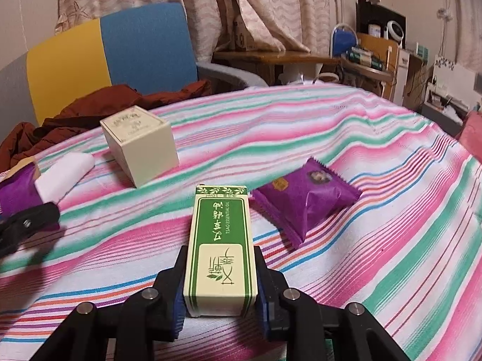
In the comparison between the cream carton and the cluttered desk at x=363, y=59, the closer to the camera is the cream carton.
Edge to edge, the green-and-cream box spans 0.030 m.
